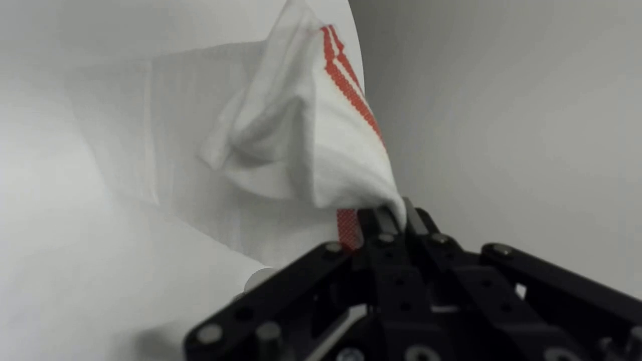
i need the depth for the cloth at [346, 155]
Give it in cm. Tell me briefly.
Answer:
Roughly 14.7 centimetres.
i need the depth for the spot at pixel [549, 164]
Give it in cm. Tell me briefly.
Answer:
Roughly 73.2 centimetres.
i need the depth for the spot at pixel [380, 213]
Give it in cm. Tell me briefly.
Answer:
Roughly 15.3 centimetres.
